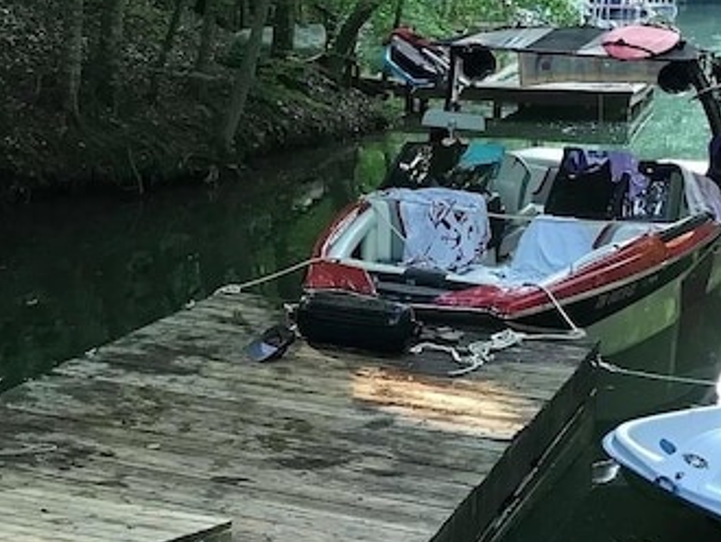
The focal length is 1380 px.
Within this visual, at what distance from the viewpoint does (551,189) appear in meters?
10.4

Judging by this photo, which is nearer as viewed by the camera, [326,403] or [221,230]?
[326,403]

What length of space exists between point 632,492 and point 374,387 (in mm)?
1471

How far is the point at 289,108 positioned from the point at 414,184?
7.53 metres

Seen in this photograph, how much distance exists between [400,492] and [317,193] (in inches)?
401

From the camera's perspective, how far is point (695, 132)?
22461 millimetres

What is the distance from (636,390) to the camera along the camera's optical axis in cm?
890

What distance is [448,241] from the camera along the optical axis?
9.55 metres

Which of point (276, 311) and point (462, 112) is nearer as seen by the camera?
point (276, 311)

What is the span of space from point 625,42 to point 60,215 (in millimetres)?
5847

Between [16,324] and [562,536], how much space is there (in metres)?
4.95

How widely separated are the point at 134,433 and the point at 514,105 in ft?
60.0

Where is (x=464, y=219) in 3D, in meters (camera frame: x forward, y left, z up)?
(9.61, -0.72, 0.35)

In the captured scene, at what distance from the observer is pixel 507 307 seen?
8.01m

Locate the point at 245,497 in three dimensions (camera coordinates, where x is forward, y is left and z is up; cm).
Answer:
(543, 45, -89)

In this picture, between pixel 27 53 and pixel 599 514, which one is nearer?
pixel 599 514

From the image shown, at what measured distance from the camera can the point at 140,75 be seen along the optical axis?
51.2ft

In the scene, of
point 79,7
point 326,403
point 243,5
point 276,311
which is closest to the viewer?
point 326,403

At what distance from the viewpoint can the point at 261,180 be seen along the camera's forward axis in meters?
15.7

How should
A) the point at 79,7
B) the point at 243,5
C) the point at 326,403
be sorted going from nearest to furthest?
the point at 326,403 < the point at 79,7 < the point at 243,5

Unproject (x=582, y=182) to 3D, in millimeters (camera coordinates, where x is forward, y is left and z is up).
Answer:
(10181, -1631, 649)

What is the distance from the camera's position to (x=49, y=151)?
1326 centimetres

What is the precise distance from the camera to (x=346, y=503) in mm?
5407
